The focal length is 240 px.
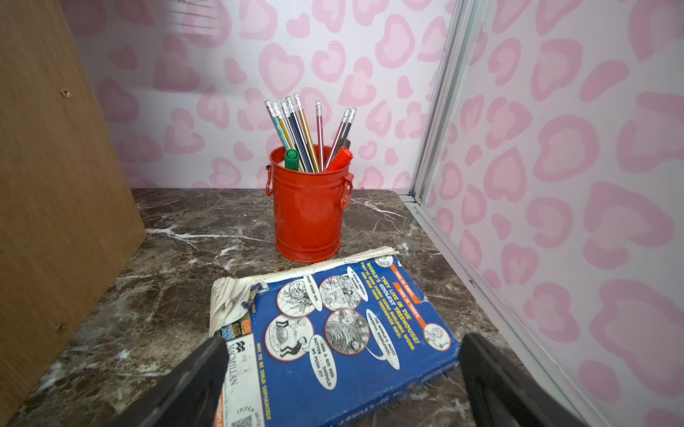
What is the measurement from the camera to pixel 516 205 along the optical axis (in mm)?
336

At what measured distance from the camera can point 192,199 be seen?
0.400m

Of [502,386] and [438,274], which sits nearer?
[502,386]

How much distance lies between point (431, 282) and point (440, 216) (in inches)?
9.06

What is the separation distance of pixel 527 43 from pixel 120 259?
0.561m

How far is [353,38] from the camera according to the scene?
15.77 inches

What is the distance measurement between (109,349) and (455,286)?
350mm

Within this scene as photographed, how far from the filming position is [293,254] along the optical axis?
30.3cm

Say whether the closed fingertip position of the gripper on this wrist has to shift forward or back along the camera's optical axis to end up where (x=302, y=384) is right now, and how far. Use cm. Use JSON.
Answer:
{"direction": "forward", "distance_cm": 7.5}

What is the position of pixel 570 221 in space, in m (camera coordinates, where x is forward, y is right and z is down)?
(0.272, 0.264, 0.008)

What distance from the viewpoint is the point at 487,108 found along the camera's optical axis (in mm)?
381

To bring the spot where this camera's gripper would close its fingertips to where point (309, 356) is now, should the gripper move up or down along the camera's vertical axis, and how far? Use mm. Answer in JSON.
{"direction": "down", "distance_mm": 52}

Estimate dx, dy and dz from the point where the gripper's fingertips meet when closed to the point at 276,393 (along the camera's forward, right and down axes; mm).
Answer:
(70, -48, 64)

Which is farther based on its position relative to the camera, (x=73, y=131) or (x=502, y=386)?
(x=73, y=131)

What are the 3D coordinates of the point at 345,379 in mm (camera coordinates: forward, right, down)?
(176, 5, 114)

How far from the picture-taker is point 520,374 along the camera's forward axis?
0.245 feet

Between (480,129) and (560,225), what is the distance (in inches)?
7.30

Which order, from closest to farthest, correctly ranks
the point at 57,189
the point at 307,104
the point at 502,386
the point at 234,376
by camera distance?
the point at 502,386
the point at 234,376
the point at 57,189
the point at 307,104

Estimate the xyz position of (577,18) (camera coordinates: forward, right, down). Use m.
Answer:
(0.266, 0.265, -0.203)

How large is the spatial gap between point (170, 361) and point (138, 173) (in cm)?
38.1

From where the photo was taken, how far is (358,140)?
0.484 meters

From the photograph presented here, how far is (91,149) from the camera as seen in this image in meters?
0.228

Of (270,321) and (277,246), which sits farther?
(277,246)

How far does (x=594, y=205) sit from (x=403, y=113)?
0.317 meters

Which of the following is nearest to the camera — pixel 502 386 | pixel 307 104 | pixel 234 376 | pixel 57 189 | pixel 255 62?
pixel 502 386

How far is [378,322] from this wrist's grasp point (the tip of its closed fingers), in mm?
129

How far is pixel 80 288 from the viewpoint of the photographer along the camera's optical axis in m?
0.213
